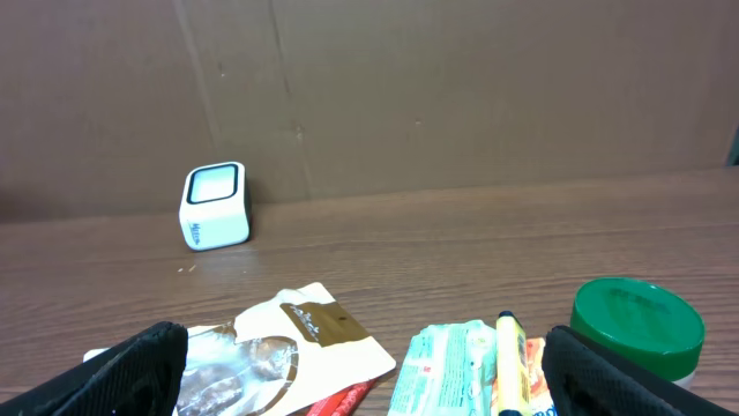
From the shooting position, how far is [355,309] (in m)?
0.39

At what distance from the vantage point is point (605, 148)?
22.94 inches

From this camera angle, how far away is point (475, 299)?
1.230 feet

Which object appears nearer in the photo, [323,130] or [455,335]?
[455,335]

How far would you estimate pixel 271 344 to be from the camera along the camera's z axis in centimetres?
31.9

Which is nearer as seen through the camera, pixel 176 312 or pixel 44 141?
pixel 176 312

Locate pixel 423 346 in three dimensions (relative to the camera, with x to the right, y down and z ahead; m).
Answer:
(0.045, 0.111, 0.297)

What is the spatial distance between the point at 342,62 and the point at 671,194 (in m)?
0.51

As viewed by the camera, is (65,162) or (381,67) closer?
(381,67)

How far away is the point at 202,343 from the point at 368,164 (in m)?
0.38

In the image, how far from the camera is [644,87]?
539 mm

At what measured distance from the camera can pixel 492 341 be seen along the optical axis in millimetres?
266

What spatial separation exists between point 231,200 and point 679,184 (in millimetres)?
649

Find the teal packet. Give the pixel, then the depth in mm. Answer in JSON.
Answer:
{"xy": [455, 370], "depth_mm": 262}

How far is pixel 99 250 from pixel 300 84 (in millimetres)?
411

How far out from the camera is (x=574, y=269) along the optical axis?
15.62 inches

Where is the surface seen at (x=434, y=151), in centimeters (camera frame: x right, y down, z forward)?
(11.2, -8.9, 61.2)

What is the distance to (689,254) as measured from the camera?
395 mm
